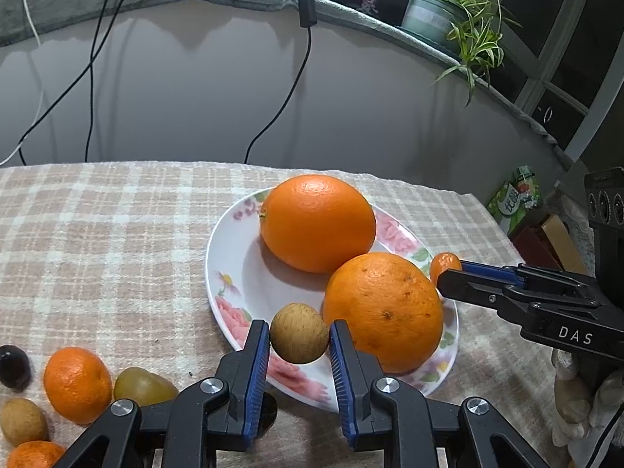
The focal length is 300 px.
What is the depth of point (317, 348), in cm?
11.2
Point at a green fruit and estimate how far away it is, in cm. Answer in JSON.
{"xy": [147, 388], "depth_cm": 10.9}
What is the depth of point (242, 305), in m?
0.160
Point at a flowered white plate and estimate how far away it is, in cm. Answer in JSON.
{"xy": [247, 282], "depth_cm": 17.8}
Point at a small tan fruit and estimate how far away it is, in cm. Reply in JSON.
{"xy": [298, 329], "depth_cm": 11.1}
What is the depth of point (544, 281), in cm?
16.3
